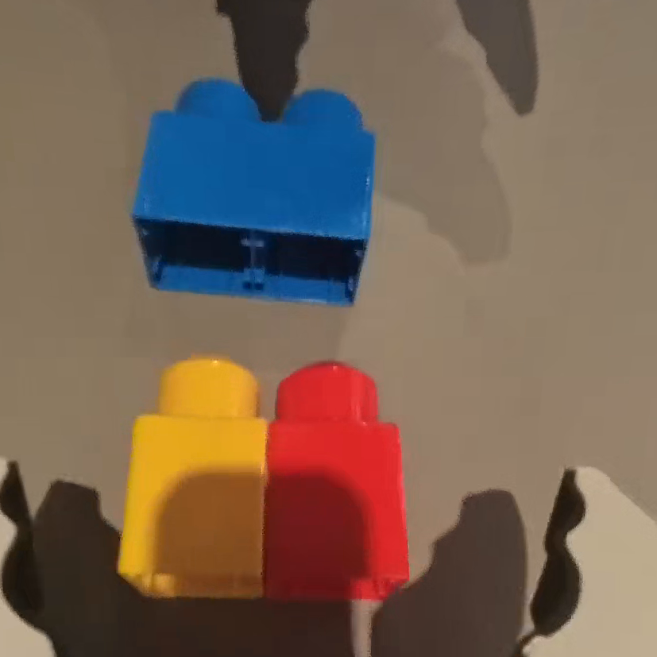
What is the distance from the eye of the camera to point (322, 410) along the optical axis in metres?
0.16

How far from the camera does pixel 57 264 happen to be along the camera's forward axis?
206 millimetres

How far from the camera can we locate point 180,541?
132 millimetres

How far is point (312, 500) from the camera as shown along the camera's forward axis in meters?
0.14

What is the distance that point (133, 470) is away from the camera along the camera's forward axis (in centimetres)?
14.0

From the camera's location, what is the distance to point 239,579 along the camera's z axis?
0.429 ft

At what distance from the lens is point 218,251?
21.4 cm

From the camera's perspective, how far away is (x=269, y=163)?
19.2 cm
